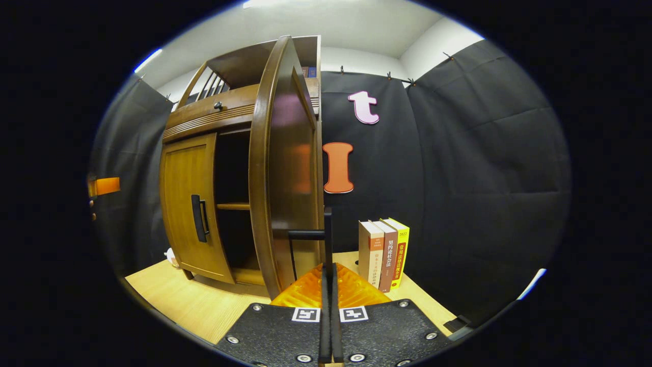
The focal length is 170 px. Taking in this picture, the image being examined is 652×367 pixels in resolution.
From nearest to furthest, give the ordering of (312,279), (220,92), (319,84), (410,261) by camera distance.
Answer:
1. (312,279)
2. (319,84)
3. (220,92)
4. (410,261)

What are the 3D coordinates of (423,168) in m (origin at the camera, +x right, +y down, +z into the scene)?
(0.637, -0.138, 0.950)

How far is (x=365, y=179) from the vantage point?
0.952 m

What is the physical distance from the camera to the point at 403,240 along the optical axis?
17.21 inches

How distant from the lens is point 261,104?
0.105 meters

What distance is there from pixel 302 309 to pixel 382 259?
1.506 ft

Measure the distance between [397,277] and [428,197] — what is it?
66.9 centimetres

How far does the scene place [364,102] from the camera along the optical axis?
967 millimetres

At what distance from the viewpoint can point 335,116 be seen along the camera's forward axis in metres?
0.949

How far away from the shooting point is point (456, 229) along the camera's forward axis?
652mm

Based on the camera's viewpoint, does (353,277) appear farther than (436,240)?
No

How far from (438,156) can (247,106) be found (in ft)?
3.333

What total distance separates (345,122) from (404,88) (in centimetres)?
70.1

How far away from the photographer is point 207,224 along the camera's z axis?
1.161ft

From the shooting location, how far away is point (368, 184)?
952 mm

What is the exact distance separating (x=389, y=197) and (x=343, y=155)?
405mm

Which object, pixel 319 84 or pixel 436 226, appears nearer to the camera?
pixel 319 84

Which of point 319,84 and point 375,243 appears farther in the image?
point 375,243

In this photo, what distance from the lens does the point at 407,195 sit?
3.099 feet

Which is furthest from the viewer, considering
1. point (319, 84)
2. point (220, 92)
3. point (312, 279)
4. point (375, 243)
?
point (220, 92)

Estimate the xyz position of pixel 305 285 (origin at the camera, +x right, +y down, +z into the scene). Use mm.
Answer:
(-15, 76, 92)

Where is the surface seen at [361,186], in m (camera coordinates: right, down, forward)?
(0.200, -0.006, 0.951)

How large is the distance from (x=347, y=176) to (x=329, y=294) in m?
0.885
